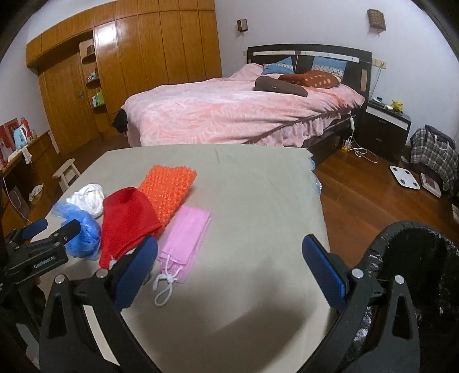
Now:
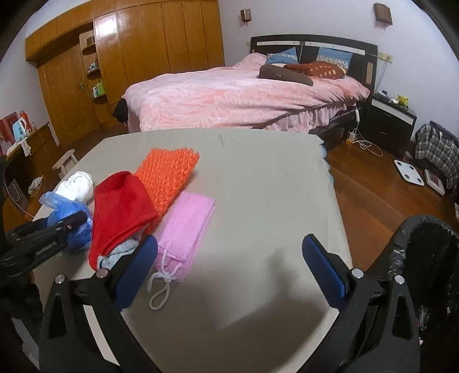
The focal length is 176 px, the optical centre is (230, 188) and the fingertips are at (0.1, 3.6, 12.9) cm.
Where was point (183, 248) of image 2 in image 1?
[183, 253]
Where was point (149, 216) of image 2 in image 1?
[154, 226]
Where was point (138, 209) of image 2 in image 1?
[145, 221]
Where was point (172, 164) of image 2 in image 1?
[172, 180]
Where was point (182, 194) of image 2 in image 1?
[182, 207]
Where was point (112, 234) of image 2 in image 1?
[122, 242]
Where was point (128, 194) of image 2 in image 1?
[136, 207]
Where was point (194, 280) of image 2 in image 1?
[193, 280]
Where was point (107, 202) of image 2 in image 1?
[116, 213]
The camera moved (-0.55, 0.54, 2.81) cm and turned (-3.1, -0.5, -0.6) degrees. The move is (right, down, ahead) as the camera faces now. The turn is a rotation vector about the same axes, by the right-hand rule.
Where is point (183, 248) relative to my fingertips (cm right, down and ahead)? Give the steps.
Same point in image 1: (183, 253)
Lens distortion: small
With the camera's turn undone = (183, 253) rotated by (3.1, 0.5, 0.6) degrees = (185, 242)
Parallax in y = 242 − 248 = -6 px, too small to triangulate
Estimated depth ≈ 14.5 cm
Right of the camera ≈ -4.1 cm
Down from the camera ≈ 5.3 cm
Offset = (right, down, depth) − fingertips = (-4.1, 5.3, 14.5) − (0.1, 3.6, 12.9) = (-4.2, 1.7, 1.6) cm
If I closed now, would that point be between the fingertips? no
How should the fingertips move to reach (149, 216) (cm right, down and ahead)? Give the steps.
Same point in image 1: (154, 226)
Lens distortion: small
With the camera's turn undone = (154, 226) rotated by (3.1, 0.5, 0.6) degrees = (156, 215)
Parallax in x = 156 − 149 = 7 px, too small to triangulate
Estimated depth ≈ 14.7 cm
Right of the camera ≈ -7.3 cm
Down from the camera ≈ 2.6 cm
Offset = (right, down, depth) − fingertips = (-7.3, 2.6, 14.7) − (0.1, 3.6, 12.9) = (-7.4, -1.0, 1.8) cm
If I closed now, would that point be between the fingertips? no
